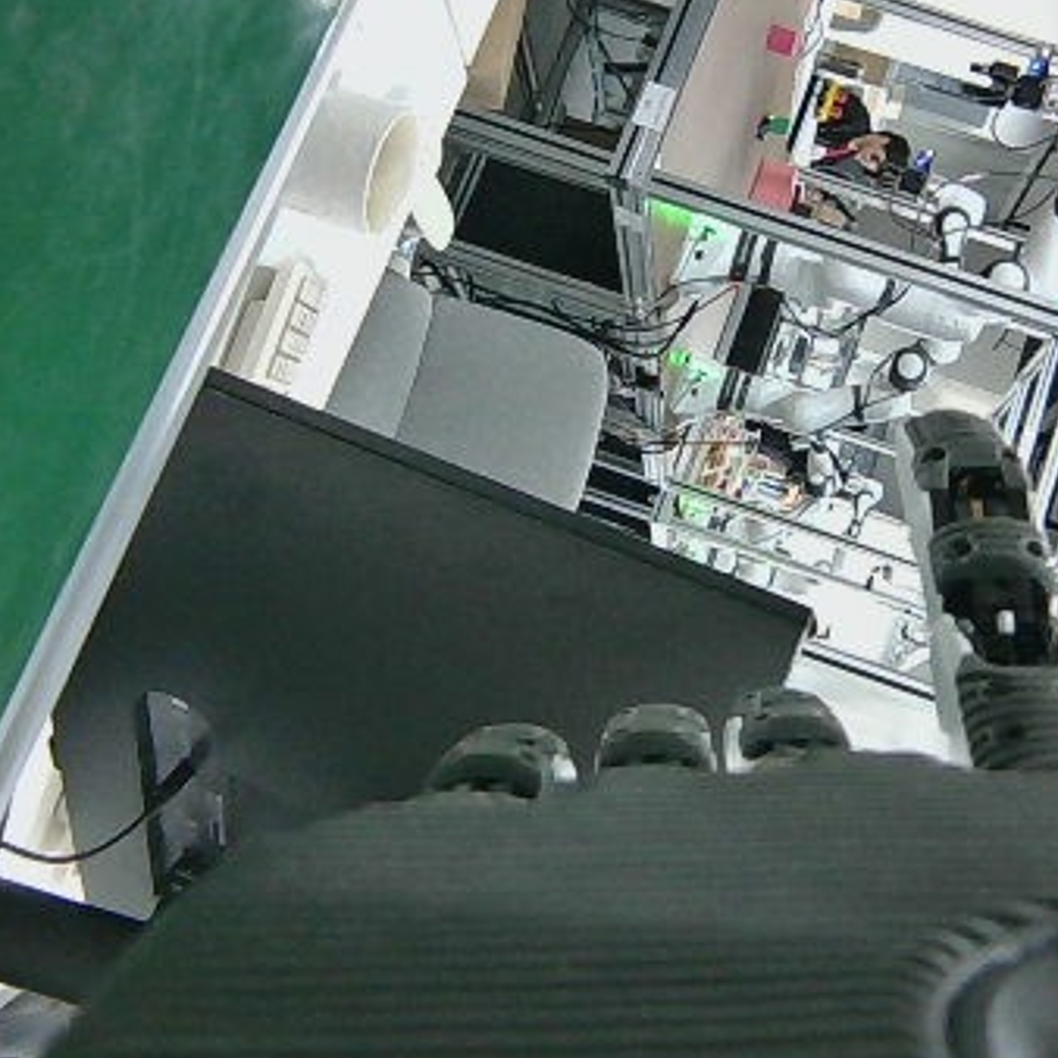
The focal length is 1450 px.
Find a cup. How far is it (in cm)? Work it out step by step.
Position in the image: (367, 158)
Endpoints: (363, 230), (404, 109)
Span in the image = √((404 − 363)² + (230 − 109)²) = 128 px
Physical span ≈ 7.9 cm
Distance = focal length × physical span / span in the image = 1450 × 7.9 / 128 = 89.5 cm
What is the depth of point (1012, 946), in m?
0.079
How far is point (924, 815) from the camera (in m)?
0.095
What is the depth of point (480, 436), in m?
1.840
